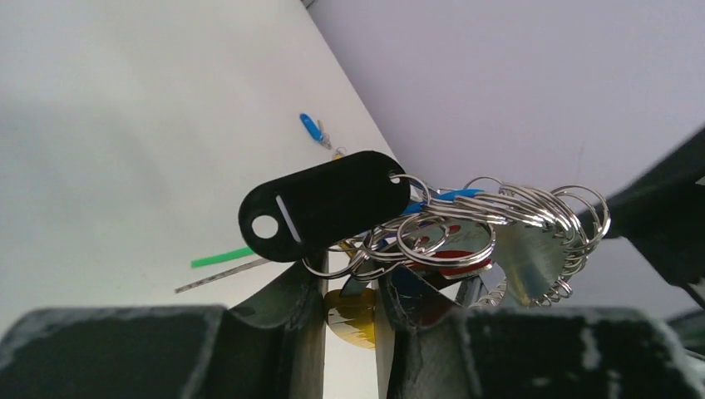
How far away does the thin silver strip at [220, 275] sit from the point where this was shot in mm? Number only. 284
what's the real distance the thin silver strip at [220, 275] to the loose blue key at [310, 127]
(Unit: mm) Number only. 282
What's the depth of the black tag at [324, 204] in this frame in mm? Number only. 99
Camera-to-spot at pixel [626, 304] range in mm? Number only. 667
Compare the spot at pixel [158, 129] with the loose blue key at [310, 127]: which one is closer to the camera? spot at pixel [158, 129]
How far from the black tag at [324, 204] is the spot at pixel [37, 288] in mm? Number only. 193
